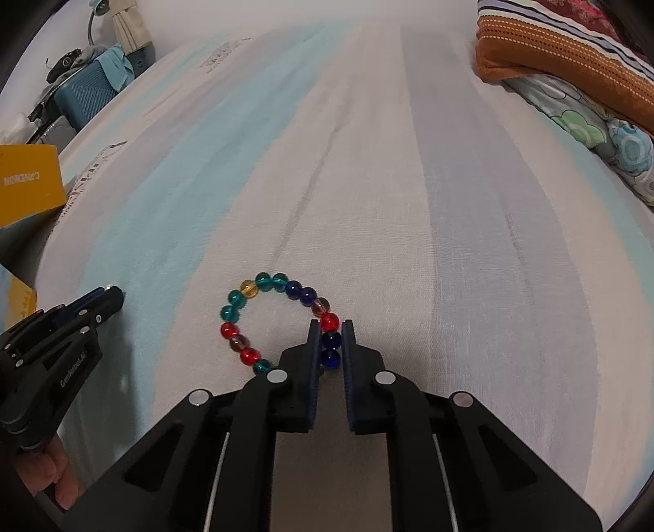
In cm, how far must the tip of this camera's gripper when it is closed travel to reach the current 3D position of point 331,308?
1.6

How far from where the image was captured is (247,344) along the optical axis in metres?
0.13

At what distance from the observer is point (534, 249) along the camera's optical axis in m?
0.15

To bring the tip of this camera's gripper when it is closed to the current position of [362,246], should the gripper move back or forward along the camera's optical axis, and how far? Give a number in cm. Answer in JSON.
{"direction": "forward", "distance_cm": 2.8}

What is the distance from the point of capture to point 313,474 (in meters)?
0.09

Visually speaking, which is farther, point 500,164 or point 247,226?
point 500,164

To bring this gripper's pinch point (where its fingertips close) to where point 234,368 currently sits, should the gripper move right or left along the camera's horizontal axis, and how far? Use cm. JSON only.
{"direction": "left", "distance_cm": 5.5}

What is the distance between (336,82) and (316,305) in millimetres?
366

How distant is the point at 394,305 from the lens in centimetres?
13.6

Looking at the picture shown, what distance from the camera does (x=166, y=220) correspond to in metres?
0.18

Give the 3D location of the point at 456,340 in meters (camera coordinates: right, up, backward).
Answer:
(0.067, -0.040, -0.123)

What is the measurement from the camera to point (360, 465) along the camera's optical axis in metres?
0.09

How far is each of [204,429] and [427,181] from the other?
0.701 ft

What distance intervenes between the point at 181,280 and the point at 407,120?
28.2cm

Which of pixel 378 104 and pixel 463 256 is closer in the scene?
pixel 463 256

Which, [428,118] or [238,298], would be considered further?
[428,118]

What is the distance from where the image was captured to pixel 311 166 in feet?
0.67

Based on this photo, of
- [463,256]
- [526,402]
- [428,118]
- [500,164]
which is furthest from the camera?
[428,118]

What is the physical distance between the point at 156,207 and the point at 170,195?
1.8 centimetres

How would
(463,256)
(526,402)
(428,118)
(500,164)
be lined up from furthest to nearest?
(428,118)
(500,164)
(463,256)
(526,402)

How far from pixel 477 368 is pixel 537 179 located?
0.769 ft

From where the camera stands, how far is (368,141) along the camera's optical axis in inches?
8.86

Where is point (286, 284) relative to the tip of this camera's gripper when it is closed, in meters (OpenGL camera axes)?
(-0.028, 0.027, -0.010)

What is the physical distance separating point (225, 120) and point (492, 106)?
43.2cm

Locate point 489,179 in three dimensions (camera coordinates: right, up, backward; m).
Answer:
(0.148, 0.083, -0.197)

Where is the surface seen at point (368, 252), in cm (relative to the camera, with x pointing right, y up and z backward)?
(2.1, 0.9, -15.5)

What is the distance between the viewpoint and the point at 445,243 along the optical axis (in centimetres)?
15.8
